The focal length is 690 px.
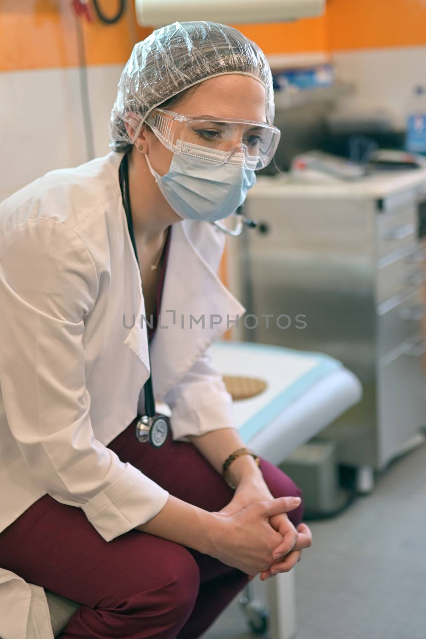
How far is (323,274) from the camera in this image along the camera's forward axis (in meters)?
2.29

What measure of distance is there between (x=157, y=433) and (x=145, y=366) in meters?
0.16

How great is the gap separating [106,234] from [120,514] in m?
0.45

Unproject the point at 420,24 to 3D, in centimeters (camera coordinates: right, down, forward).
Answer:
(85, -120, 284)

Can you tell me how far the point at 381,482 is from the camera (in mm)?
2359

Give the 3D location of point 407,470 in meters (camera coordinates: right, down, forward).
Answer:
(0.68, 0.53, 2.42)

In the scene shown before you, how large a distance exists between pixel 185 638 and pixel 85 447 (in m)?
0.44

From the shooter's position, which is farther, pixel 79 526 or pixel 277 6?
pixel 277 6

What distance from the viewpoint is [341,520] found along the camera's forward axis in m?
2.14

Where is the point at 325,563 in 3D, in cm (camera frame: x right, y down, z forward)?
(31, 68, 193)

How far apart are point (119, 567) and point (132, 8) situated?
157cm

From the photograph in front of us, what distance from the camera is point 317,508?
2.16 meters

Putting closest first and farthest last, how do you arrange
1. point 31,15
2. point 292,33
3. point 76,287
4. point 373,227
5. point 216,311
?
point 76,287
point 216,311
point 31,15
point 373,227
point 292,33

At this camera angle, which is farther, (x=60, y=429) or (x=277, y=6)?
(x=277, y=6)

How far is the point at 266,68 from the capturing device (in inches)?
47.1

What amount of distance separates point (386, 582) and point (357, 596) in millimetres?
100

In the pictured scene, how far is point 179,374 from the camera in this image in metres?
1.35

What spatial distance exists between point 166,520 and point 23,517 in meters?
0.24

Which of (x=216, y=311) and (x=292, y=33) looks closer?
(x=216, y=311)

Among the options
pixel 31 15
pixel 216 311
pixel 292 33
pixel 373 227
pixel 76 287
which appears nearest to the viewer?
pixel 76 287

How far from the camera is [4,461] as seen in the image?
1152mm

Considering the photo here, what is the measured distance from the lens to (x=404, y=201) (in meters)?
2.27

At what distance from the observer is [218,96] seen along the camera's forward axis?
1120 mm
